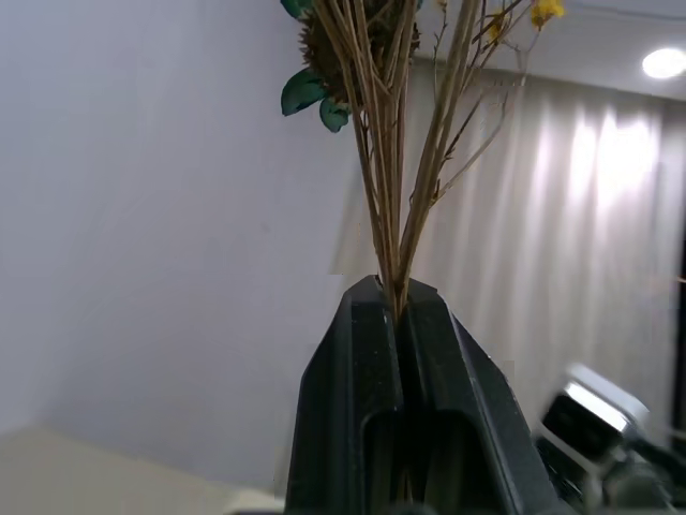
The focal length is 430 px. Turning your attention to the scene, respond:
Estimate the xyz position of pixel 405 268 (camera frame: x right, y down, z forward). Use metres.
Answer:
(0.012, 0.002, 0.082)

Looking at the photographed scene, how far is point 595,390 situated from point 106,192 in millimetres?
816

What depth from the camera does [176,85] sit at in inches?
33.84

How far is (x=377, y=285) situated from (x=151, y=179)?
88.1 centimetres

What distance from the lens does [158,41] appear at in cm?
81.2

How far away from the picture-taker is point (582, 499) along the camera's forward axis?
0.242 metres

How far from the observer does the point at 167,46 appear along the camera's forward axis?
32.74 inches

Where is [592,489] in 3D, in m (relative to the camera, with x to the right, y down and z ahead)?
(0.145, 0.135, 0.242)

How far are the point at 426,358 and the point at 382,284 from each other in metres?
0.022

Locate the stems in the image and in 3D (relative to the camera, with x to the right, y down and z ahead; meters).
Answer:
[391, 161], at (0.010, -0.019, 0.084)

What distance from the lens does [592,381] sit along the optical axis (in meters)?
0.238

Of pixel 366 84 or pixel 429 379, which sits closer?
pixel 429 379

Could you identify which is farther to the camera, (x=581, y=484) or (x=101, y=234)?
(x=101, y=234)

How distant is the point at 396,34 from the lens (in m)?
0.088

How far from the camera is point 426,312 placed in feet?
0.243

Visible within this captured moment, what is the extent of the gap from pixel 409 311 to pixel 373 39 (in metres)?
0.058

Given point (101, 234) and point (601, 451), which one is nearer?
point (601, 451)

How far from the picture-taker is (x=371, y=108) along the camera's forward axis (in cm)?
8.6
